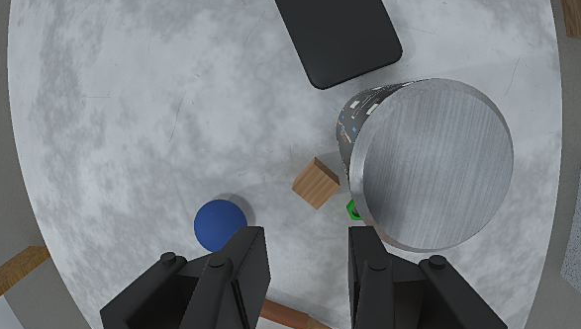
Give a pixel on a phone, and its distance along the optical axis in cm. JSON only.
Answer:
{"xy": [327, 4], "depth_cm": 17.6}

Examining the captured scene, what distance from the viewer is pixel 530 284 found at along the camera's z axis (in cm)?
21.8

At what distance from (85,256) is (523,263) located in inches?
20.12

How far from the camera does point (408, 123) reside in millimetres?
81

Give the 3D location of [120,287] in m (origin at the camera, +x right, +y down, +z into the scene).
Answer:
(-0.214, 0.146, 0.278)

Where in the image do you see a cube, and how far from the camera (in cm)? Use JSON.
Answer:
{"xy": [316, 183], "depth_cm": 19.2}

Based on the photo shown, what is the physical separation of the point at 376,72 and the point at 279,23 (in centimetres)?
8.1

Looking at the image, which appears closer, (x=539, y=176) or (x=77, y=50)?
(x=539, y=176)

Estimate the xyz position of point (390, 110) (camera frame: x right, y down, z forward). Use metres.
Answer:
(0.031, -0.017, 0.082)

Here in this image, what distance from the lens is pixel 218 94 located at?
20.9 centimetres

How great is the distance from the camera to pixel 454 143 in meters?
0.081

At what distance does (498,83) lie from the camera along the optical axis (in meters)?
0.178

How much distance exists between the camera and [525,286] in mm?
219

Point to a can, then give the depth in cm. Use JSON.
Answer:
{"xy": [425, 161], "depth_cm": 8.4}

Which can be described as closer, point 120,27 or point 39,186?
point 120,27

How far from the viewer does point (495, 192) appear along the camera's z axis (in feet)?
0.271

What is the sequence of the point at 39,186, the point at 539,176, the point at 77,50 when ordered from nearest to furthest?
the point at 539,176
the point at 77,50
the point at 39,186

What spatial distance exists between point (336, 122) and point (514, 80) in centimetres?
16.1

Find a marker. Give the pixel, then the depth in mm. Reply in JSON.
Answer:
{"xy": [292, 318], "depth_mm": 235}

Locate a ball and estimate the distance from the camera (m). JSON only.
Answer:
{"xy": [218, 223], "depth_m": 0.192}

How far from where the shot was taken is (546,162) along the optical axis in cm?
18.6

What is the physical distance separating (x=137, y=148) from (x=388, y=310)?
24.6cm
